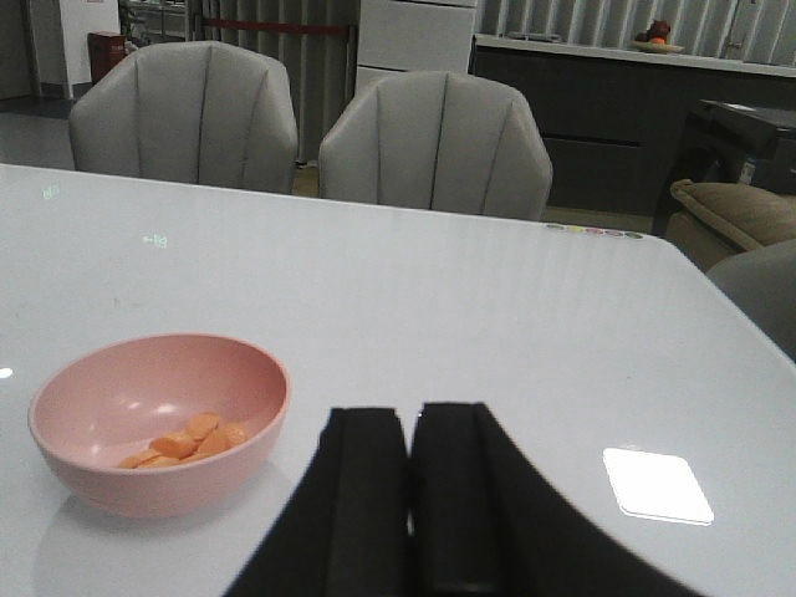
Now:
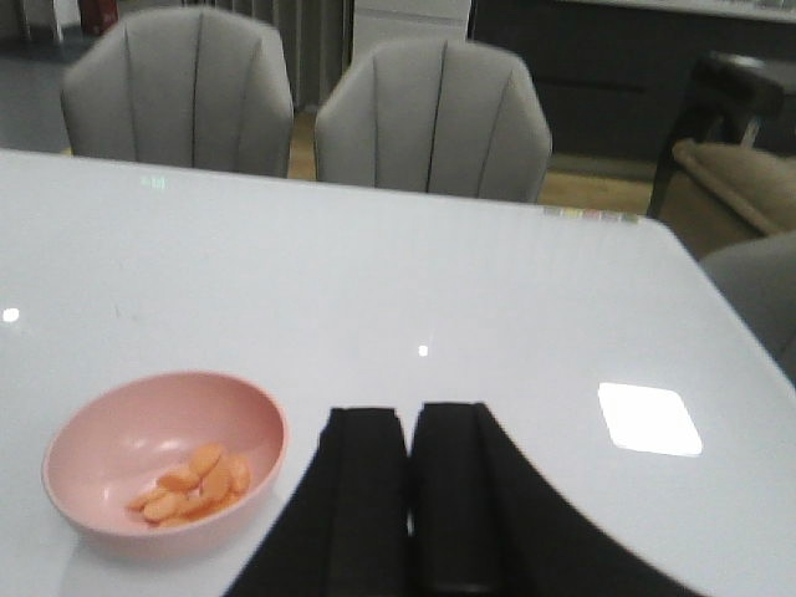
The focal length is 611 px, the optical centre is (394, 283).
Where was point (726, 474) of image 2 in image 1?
[750, 459]
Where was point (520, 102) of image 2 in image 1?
[521, 132]
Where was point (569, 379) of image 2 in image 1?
[580, 370]
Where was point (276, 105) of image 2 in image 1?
[281, 132]
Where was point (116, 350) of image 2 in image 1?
[112, 330]
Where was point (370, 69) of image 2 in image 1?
[373, 98]
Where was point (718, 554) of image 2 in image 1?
[747, 532]
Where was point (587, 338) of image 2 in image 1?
[597, 334]
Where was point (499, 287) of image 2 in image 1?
[505, 288]
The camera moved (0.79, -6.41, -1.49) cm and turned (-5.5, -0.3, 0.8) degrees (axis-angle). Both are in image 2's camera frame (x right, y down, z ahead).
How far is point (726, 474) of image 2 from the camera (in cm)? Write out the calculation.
Match in image 1: (750, 459)
Lens distortion: small
Without the rotation = (750, 459) rotated by (5.5, 0.3, -0.8) degrees = (748, 393)
Shift in y = 393 − 474 = -81 px
Pixels from centre = 393 − 283 = 110 px
Depth = (focal length × move down − pixels from centre × move ahead) ÷ shift = (611 × (-6.41) − 110 × (-1.49)) ÷ (-81) = (-3916.51 − (-163.9)) ÷ (-81) = -3752.61 ÷ (-81) = 46.3 cm
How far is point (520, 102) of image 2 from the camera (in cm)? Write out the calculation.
Match in image 1: (521, 132)
Lens distortion: small
Without the rotation = (521, 132) rotated by (5.5, 0.3, -0.8) degrees = (526, 66)
Shift in y = 66 − 102 = -36 px
Pixels from centre = 66 − 283 = -217 px
Depth = (focal length × move down − pixels from centre × move ahead) ÷ shift = (611 × (-6.41) − (-217) × (-1.49)) ÷ (-36) = (-3916.51 − 323.33) ÷ (-36) = -4239.84 ÷ (-36) = 117.8 cm
